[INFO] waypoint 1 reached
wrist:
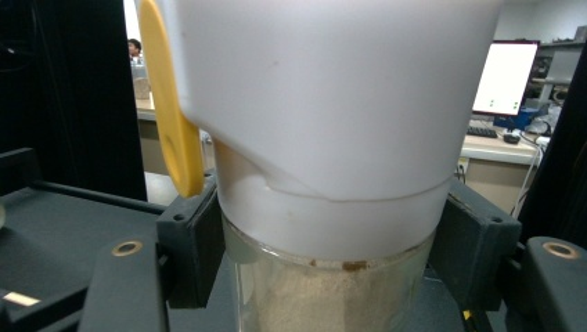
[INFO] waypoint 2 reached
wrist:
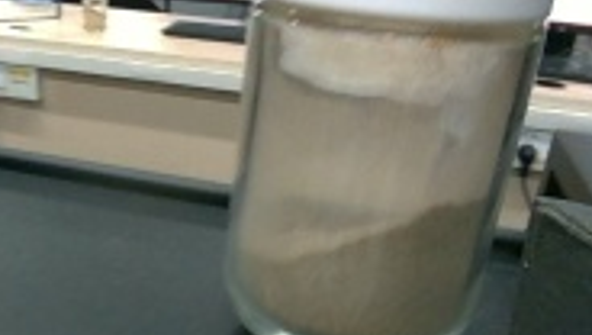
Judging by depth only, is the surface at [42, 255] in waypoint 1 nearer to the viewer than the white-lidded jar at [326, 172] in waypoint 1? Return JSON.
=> {"estimate": false}
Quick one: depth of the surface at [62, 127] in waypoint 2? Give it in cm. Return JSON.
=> {"estimate_cm": 151.7}
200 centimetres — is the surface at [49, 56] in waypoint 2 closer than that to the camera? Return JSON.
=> {"estimate": true}
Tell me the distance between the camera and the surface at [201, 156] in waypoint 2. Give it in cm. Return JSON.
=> {"estimate_cm": 147.4}
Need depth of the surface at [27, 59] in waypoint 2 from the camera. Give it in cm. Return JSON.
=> {"estimate_cm": 144.3}
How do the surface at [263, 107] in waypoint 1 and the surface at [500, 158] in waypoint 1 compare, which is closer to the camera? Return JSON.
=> {"estimate": "surface at [263, 107] in waypoint 1"}
